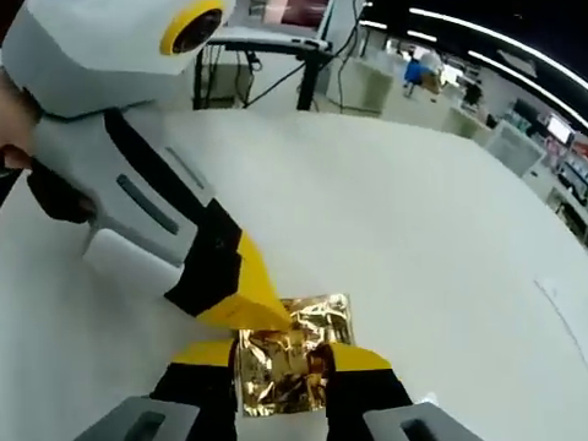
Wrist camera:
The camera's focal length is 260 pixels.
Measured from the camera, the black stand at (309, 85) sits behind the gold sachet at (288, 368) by 18.6in.
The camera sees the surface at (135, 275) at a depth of 2.6in.
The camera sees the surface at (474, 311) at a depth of 6.6in.
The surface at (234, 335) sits 5.0in from the camera.
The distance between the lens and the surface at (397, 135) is 18.6in.
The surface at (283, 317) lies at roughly 4.4in from the camera.
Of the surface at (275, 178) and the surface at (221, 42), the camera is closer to the surface at (275, 178).
